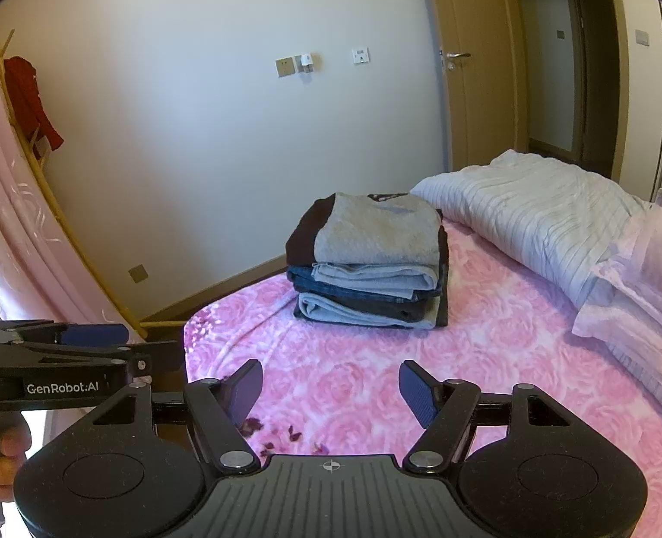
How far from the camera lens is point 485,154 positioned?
198.3 centimetres

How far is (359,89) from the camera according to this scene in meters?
1.462

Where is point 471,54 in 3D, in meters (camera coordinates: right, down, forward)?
(0.856, -1.345, 1.527)

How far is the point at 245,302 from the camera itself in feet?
2.366

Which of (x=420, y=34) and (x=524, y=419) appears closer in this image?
(x=524, y=419)

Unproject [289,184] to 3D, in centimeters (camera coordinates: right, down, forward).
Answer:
(-21.0, -43.0, 159.2)

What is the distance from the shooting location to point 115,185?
3.918ft

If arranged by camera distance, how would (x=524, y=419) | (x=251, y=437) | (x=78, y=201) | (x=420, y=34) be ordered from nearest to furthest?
(x=524, y=419), (x=251, y=437), (x=78, y=201), (x=420, y=34)

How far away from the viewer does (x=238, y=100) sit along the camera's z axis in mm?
1263

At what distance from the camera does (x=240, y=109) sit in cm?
129.1

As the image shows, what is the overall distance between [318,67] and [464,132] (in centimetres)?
104.7

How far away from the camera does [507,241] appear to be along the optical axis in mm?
681

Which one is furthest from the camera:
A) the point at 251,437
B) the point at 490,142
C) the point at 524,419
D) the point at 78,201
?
the point at 490,142

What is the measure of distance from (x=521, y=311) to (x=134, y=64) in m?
1.591

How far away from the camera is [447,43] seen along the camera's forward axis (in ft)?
4.730

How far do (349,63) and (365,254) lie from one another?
130.4cm

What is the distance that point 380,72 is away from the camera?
1.448 m

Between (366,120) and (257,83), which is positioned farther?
(366,120)

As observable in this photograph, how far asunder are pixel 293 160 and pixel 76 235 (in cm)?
114.7

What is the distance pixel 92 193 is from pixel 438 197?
142.9 centimetres

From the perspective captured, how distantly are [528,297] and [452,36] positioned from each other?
1.665 m

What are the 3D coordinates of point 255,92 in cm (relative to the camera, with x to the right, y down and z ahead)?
(-34.0, -80.4, 127.6)

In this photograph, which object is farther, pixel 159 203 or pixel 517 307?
pixel 159 203
